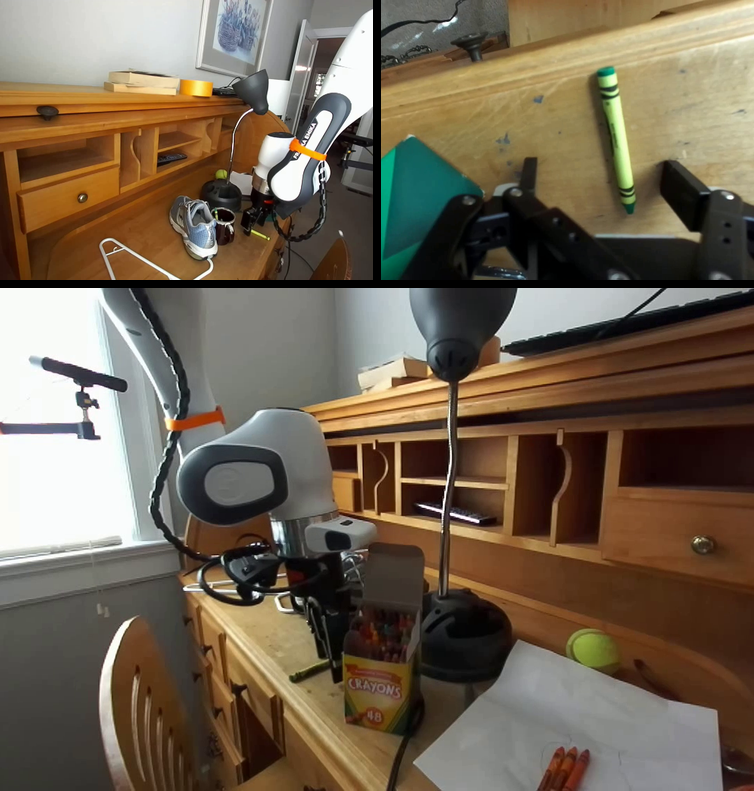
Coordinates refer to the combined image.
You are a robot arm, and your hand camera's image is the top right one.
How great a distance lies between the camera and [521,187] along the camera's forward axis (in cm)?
12.3

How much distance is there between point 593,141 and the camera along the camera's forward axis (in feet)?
0.52

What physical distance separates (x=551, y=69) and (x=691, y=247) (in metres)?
0.10

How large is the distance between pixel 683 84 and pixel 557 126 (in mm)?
66

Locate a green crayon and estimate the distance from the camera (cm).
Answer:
(618, 137), 15.4 cm

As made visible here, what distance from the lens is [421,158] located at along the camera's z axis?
0.15 meters

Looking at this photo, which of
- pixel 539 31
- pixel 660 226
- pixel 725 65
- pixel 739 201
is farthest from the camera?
pixel 539 31

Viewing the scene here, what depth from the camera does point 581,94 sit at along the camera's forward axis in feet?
0.48

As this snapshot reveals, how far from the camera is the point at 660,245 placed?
9.4 centimetres

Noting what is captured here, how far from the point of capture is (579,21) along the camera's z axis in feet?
1.54

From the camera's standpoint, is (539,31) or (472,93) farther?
(539,31)

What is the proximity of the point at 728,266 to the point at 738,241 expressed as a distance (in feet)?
0.06

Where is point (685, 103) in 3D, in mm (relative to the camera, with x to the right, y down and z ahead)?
(60, -19, 150)

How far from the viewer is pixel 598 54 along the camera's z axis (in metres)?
0.14

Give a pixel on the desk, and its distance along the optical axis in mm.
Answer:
[723, 97], 149 mm

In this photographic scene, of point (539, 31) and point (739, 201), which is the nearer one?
point (739, 201)

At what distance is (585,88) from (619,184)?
0.198 feet

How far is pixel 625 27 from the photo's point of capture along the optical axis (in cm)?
14.6

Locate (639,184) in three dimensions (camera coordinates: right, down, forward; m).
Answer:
(0.042, 0.026, 0.172)
